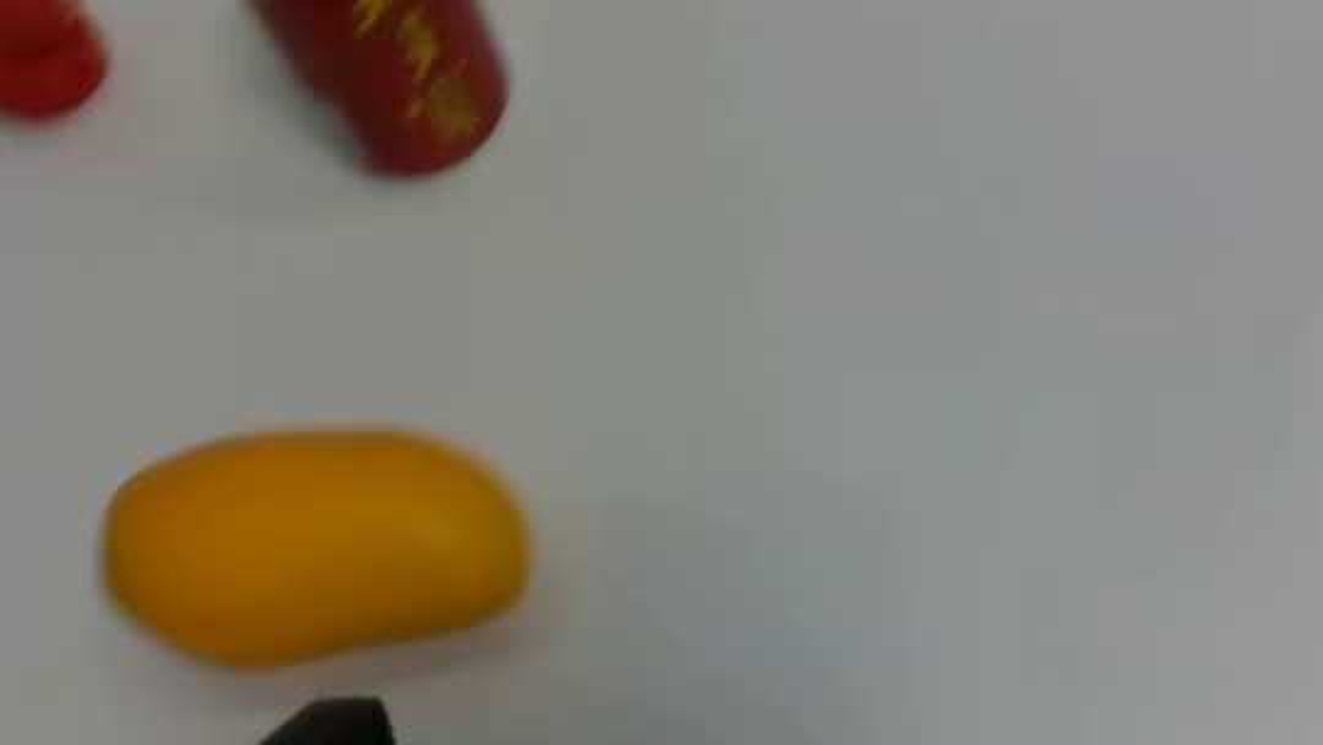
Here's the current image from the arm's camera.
The object referred to as the mango is roughly 10.5 centimeters long.
The breadth of the mango is about 5.9 centimeters.
